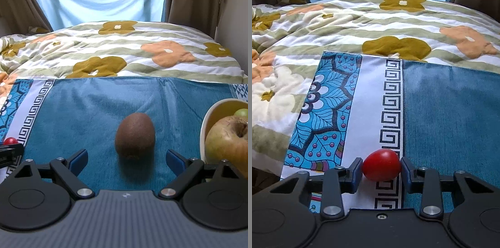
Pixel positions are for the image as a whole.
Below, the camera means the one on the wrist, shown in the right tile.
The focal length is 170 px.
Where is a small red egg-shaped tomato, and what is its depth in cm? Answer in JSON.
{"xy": [381, 165], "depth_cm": 13.6}
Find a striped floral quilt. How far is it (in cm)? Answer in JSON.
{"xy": [385, 25], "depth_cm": 66.4}
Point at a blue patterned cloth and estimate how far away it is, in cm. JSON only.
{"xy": [464, 111], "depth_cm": 20.2}
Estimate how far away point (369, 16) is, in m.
0.723
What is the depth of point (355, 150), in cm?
17.2
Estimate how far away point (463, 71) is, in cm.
24.3
